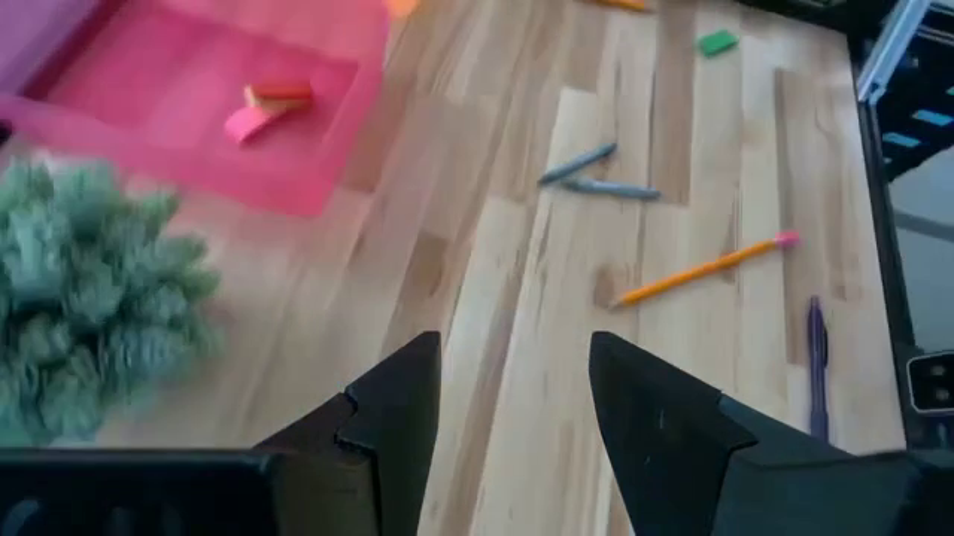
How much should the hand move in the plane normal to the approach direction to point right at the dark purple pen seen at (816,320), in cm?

Right 26.8 centimetres / down 11.8 centimetres

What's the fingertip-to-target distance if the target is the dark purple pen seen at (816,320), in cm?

Approximately 39.5 centimetres

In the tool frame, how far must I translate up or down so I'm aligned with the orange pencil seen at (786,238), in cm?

Down 6.0 centimetres

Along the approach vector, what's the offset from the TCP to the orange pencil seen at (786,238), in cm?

Approximately 30.9 centimetres

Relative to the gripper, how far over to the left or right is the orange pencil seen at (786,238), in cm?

Right 25.7 centimetres

